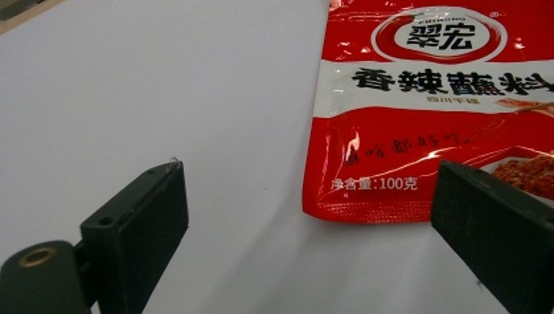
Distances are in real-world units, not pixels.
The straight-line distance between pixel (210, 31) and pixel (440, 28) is 0.18 m.
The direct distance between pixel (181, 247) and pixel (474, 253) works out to 0.12 m.
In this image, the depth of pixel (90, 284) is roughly 0.06 m.
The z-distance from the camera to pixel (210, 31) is 0.24 m.
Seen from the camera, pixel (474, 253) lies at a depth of 0.08 m.
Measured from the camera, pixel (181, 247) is 0.14 m away.
